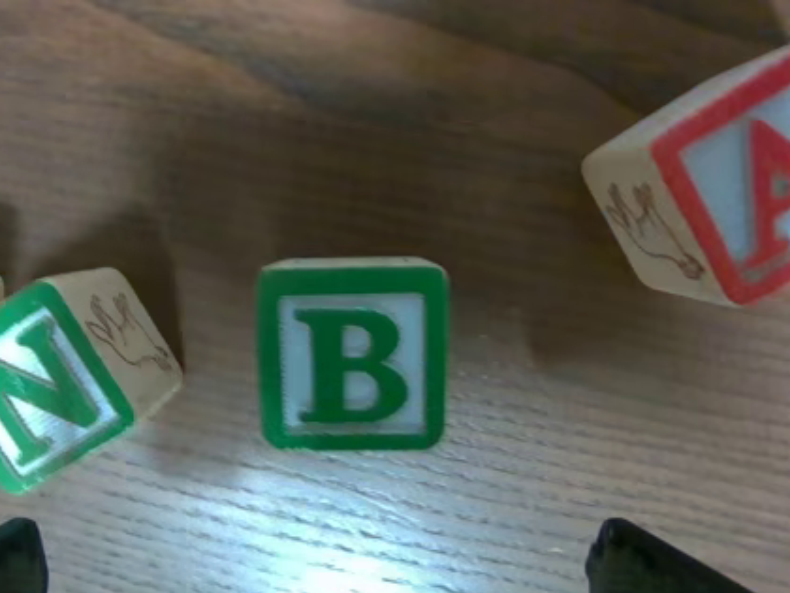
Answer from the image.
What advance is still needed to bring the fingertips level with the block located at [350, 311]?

1.8 cm.

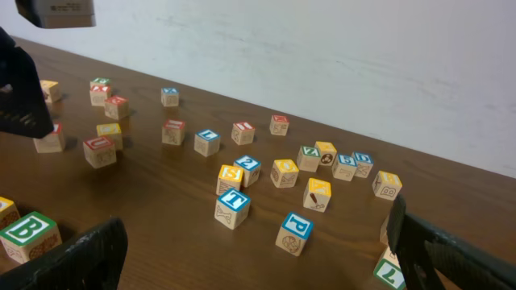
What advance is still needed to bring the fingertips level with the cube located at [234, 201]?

17.5 cm.

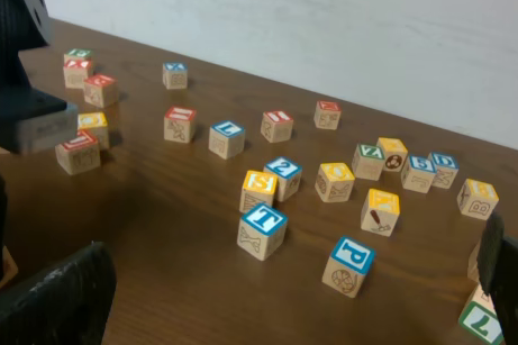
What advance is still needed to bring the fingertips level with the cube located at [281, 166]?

25.7 cm.

